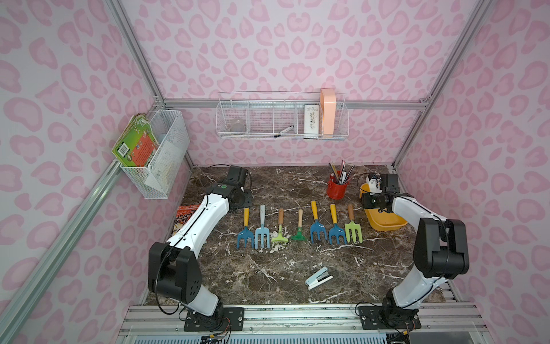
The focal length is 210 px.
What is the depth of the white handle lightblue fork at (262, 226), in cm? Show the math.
True size: about 20.7 cm
Endpoints: (262, 204), (262, 247)
Size in the image = 247 - 204 = 43 px
Distance = focal length * true size / size in the image = 210 * 20.7 / 43 = 101.1 cm
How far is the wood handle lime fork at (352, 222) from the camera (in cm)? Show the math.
True size: about 17.6 cm
Endpoints: (348, 204), (355, 241)
Size in the image = sqrt((355 - 348)^2 + (241 - 204)^2) = 38 px
Distance = focal length * true size / size in the image = 210 * 17.6 / 38 = 97.3 cm
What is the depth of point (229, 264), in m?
0.877
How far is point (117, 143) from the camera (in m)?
0.649
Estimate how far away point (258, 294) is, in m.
0.807
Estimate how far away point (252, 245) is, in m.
0.925
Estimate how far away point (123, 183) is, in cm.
77.6
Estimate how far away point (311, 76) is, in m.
0.904
